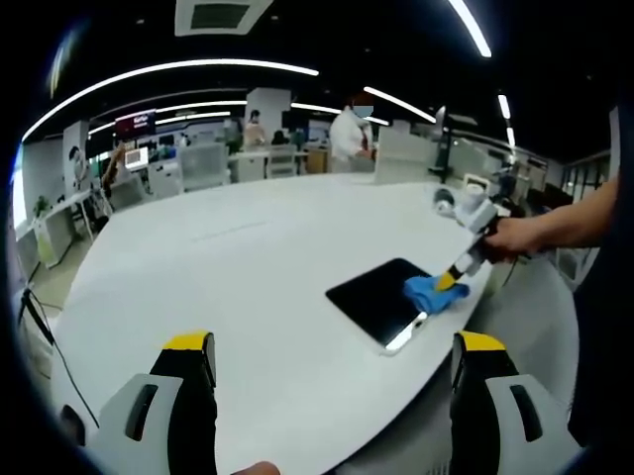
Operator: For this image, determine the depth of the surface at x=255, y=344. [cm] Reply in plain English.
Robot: I'd say 26.1 cm.
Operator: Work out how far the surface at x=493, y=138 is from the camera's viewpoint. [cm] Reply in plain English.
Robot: 377.7 cm.
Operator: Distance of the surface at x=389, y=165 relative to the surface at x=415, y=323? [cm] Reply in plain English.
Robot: Around 116.1 cm.
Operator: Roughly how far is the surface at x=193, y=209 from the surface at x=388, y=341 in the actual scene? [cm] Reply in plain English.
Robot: ~83.2 cm
